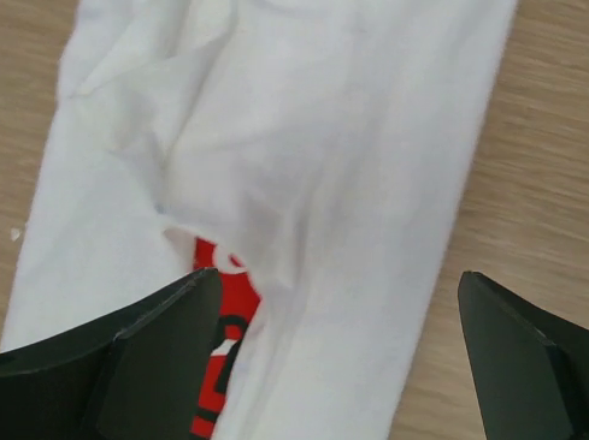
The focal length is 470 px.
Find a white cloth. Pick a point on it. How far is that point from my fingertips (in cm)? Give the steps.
Where the fingertips would meet: at (336, 285), depth ≈ 14.9 cm
White cloth: at (275, 99), depth ≈ 28.3 cm
Forward = object depth - fingertip depth = 28.3 - 14.9 = 13.4 cm
Right of the fingertips ≈ -3.9 cm
Down from the fingertips ≈ -9.5 cm
Distance = √(forward² + right² + down²) = √(13.4² + (-3.9)² + (-9.5)²) = 16.9 cm
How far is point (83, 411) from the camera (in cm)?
7.4
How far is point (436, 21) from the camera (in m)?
0.278
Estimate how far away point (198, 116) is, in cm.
28.5
